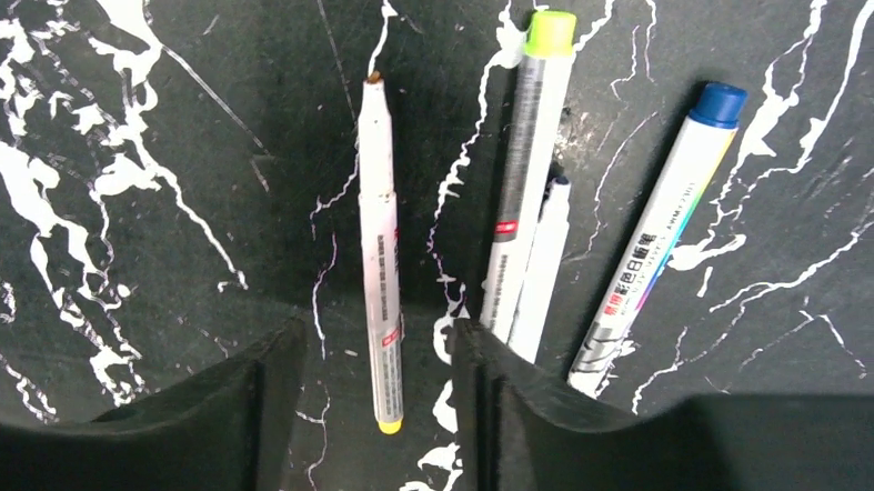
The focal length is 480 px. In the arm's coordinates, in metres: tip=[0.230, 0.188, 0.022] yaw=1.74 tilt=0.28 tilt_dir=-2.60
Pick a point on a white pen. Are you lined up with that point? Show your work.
White pen: pixel (374, 136)
Where the gripper would land: (377, 323)
Gap right in the image ≈ 0.000 m
Gap up in the image ≈ 0.059 m
Image right, in the arm's axes = (cos(yaw), sin(yaw)) = (cos(1.74), sin(1.74)) = (-0.168, 0.986)
Image up, in the arm's axes = (-sin(yaw), cos(yaw)) = (-0.986, -0.168)
Move = gap right * image right + gap up * image up = 0.000 * (-0.168, 0.986) + 0.059 * (-0.986, -0.168) = (-0.058, -0.010) m
Target = tip + move = (0.230, 0.188) + (-0.058, -0.010) = (0.172, 0.178) m
Distance to move = sqrt((-0.058)^2 + (-0.010)^2) = 0.059 m
Lined up (within 0.02 m)? 0.059 >= 0.02, so no
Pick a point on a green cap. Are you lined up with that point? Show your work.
Green cap: pixel (551, 22)
Where the gripper would land: (377, 323)
Gap right in the image ≈ 0.039 m
Gap up in the image ≈ 0.085 m
Image right, in the arm's axes = (cos(yaw), sin(yaw)) = (cos(1.74), sin(1.74)) = (-0.168, 0.986)
Image up, in the arm's axes = (-sin(yaw), cos(yaw)) = (-0.986, -0.168)
Move = gap right * image right + gap up * image up = 0.039 * (-0.168, 0.986) + 0.085 * (-0.986, -0.168) = (-0.090, 0.024) m
Target = tip + move = (0.230, 0.188) + (-0.090, 0.024) = (0.140, 0.212) m
Distance to move = sqrt((-0.090)^2 + 0.024^2) = 0.093 m
Lined up (within 0.02 m)? 0.093 >= 0.02, so no
